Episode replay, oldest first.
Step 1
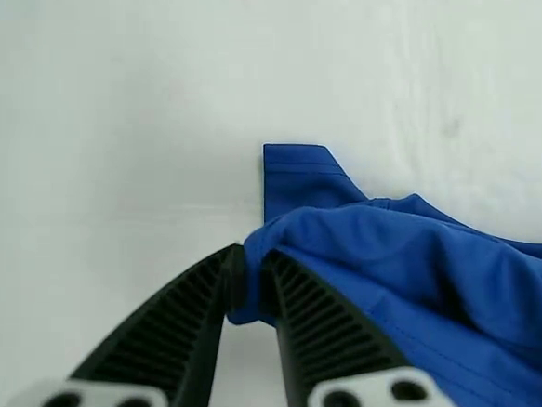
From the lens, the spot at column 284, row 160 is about twenty-five centimetres away.
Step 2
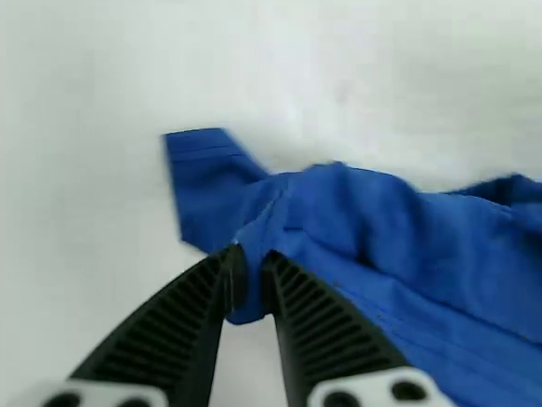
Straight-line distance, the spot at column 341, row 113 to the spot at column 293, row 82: three centimetres.
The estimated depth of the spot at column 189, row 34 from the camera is twenty-five centimetres.
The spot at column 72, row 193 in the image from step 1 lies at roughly thirty-three centimetres from the camera.
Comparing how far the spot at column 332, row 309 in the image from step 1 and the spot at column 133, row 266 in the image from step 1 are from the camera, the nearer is the spot at column 332, row 309 in the image from step 1.
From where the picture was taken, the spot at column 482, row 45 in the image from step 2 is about twenty-one centimetres away.
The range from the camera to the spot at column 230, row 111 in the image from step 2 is twenty-five centimetres.
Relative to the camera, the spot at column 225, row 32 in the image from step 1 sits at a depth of twenty-eight centimetres.
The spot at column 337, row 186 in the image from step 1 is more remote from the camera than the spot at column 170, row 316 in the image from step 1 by fourteen centimetres.
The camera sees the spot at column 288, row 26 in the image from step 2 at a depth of twenty-three centimetres.
